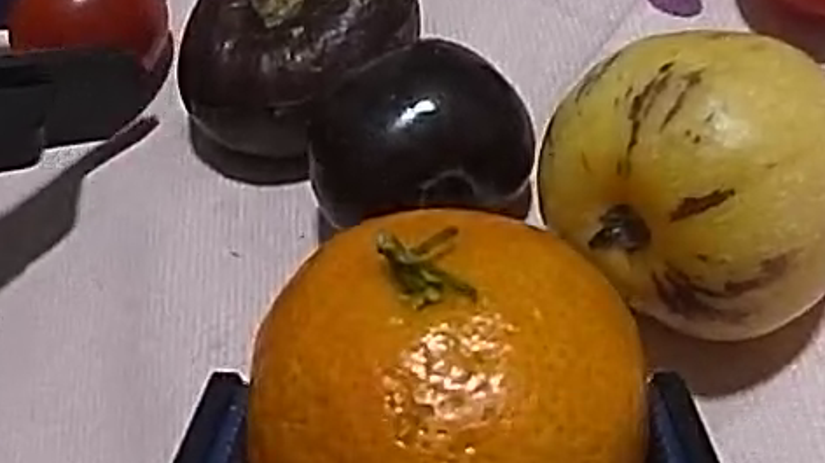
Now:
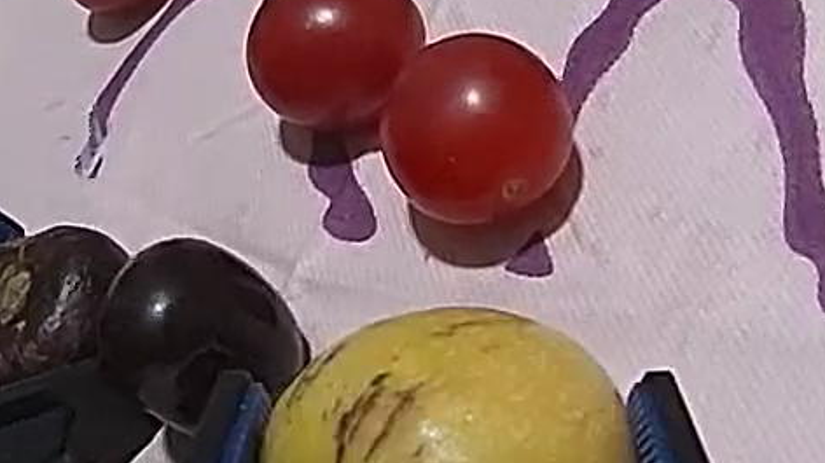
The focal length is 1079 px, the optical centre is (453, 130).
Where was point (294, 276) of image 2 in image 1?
[614, 38]
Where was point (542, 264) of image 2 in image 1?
out of view
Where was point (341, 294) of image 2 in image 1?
hidden
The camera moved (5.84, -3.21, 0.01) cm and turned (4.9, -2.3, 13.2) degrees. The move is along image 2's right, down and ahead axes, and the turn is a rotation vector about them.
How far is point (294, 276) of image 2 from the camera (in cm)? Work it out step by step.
Same point in image 1: (614, 38)
Lens distortion: small
With the camera's turn undone = (614, 38) rotated by (-4.9, 2.3, -13.2) degrees = (642, 90)
Parallax in x = 642 - 294 = 348 px
Pixels from centre = 642 - 453 = 189 px
Depth = (focal length * move right - pixels from centre * move ahead) / parallax = (1079 * 5.84 - 189 * 0.01) / 348 = (6301.36 - 1.89) / 348 = 6299.47 / 348 = 18.1 cm
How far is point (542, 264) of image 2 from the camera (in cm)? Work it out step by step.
Same point in image 1: out of view, so can't triangulate
Depth by eye: about 16.1 cm
